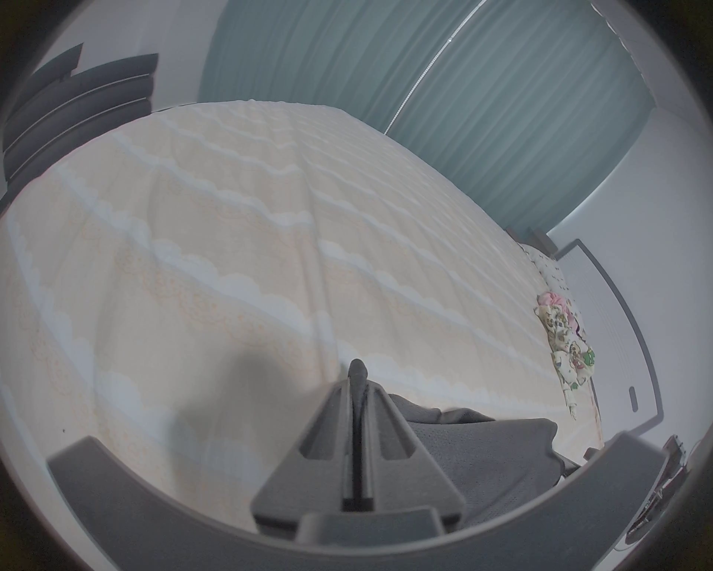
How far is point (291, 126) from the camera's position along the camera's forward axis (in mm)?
300

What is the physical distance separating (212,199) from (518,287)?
66.0 centimetres

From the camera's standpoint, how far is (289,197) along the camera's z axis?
164mm

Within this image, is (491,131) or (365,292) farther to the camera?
(491,131)

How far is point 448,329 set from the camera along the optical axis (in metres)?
0.17

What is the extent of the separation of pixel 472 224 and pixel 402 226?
42.7 centimetres

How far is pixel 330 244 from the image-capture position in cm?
15.6

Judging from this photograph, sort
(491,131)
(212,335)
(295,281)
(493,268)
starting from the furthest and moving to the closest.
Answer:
(491,131) → (493,268) → (295,281) → (212,335)

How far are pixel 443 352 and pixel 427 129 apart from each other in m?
1.50

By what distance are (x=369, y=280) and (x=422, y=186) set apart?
1.420 feet

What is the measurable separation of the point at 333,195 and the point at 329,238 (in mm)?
77

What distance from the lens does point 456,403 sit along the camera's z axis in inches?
5.02

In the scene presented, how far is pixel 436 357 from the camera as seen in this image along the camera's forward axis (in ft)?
0.47

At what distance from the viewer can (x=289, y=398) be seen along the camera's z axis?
0.08 metres

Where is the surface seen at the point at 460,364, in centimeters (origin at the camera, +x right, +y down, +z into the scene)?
(9.5, 7.1, 15.4)

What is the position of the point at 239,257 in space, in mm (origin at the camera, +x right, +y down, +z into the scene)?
(-72, -17, 108)

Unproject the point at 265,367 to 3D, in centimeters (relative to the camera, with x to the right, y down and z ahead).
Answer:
(-4.3, 3.9, 8.4)

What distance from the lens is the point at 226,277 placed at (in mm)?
98

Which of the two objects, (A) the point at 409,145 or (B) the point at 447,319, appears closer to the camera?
(B) the point at 447,319

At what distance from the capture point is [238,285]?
0.325 feet

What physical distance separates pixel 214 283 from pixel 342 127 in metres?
0.64

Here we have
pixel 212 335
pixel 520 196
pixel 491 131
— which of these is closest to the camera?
pixel 212 335

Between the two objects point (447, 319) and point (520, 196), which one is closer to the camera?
point (447, 319)
